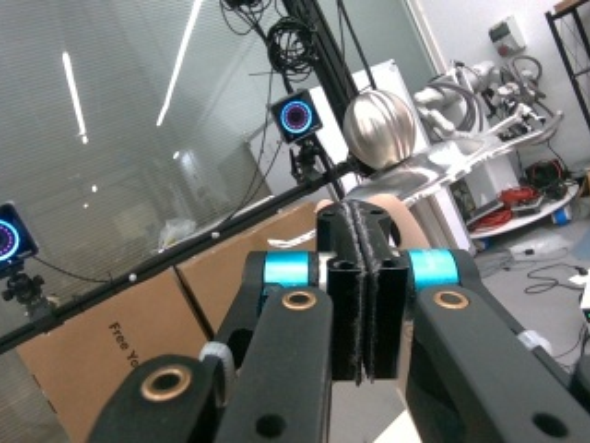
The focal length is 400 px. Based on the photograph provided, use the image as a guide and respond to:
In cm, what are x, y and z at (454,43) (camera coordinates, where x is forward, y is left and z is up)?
(335.2, -136.2, 152.1)

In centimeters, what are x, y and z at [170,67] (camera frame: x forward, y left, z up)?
(290.1, 89.4, 110.9)

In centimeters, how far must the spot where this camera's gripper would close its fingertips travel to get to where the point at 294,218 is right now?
202.7

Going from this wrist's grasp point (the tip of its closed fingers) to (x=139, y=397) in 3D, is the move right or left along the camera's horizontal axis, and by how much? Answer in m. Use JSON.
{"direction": "left", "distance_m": 0.033}

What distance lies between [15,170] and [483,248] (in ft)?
10.250

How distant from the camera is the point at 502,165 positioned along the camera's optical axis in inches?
117.23

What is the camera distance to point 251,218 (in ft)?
4.081

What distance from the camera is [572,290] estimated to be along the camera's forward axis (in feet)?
6.100

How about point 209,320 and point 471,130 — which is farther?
point 471,130

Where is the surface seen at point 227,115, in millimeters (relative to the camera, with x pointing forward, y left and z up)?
(3051, 508, 804)

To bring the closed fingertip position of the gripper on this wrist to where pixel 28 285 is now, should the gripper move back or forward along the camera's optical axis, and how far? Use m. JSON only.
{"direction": "forward", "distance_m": 0.881}

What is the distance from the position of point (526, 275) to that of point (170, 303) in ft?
6.239

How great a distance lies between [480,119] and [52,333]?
286.7 cm

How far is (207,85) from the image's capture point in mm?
3004

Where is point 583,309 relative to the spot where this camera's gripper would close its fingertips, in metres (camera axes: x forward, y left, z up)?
(1.339, -1.067, -0.322)

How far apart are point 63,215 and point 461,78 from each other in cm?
290.1

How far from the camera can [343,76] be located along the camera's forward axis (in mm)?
1343

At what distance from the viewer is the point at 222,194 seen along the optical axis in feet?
9.769

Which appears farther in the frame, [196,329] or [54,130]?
[54,130]

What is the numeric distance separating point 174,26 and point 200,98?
0.550 meters

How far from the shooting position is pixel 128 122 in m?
2.752

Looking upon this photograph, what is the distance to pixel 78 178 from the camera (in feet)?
8.510

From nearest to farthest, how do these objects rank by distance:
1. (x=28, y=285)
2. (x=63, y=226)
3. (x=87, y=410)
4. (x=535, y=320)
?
(x=28, y=285), (x=87, y=410), (x=535, y=320), (x=63, y=226)

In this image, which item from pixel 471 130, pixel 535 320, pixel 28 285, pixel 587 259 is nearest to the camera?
pixel 28 285

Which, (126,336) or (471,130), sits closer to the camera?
(126,336)

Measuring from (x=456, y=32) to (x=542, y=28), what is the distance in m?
0.700

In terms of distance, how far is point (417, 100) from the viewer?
2842 millimetres
